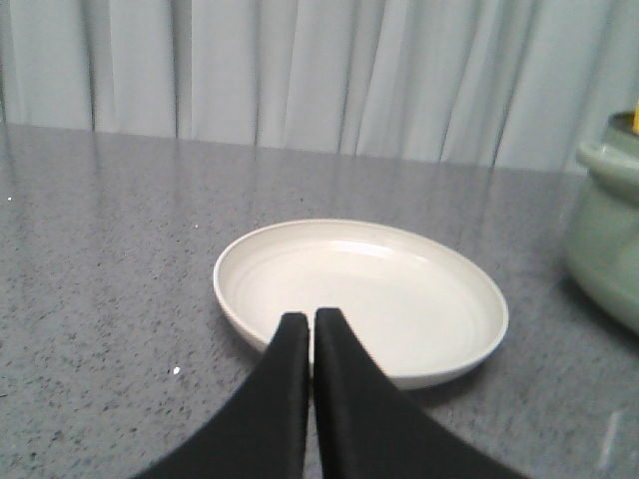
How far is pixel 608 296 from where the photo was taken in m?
0.347

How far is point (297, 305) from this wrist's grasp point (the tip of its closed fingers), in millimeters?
221

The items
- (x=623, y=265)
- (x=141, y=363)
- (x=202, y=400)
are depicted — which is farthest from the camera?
(x=623, y=265)

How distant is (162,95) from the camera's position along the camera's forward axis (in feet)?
2.381

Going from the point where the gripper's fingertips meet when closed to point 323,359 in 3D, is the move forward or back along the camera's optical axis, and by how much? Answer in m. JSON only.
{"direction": "back", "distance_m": 0.027}

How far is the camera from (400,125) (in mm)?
748

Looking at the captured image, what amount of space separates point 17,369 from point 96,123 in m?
0.550

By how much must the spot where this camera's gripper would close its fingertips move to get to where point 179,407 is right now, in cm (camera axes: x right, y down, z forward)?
(-6.7, 6.7, 13.7)

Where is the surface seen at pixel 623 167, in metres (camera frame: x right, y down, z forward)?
(0.193, -0.033, 0.307)

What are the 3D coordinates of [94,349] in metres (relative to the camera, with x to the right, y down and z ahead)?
(-0.126, 0.076, 0.293)

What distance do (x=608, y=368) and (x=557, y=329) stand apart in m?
0.042

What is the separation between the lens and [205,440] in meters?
0.068

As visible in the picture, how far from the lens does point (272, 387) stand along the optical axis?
0.270 ft

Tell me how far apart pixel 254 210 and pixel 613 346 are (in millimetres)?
330

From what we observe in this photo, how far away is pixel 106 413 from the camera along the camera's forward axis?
250 millimetres

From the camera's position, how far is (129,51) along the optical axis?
0.697 m

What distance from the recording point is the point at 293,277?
370 mm

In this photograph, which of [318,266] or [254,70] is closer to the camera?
[318,266]

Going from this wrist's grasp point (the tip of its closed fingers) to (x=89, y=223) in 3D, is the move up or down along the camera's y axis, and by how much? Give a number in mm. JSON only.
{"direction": "up", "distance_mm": 27}

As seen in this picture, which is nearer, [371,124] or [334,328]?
[334,328]

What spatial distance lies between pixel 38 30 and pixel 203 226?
17.36 inches

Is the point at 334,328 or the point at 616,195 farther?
the point at 616,195

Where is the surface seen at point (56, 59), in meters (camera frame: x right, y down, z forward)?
(-0.356, -0.227, 0.705)

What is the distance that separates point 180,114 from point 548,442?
64.0 cm

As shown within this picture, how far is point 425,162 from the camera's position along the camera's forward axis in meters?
0.765

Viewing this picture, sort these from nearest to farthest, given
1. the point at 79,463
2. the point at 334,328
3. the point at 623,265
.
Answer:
the point at 334,328
the point at 79,463
the point at 623,265

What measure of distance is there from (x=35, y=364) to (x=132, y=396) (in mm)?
62
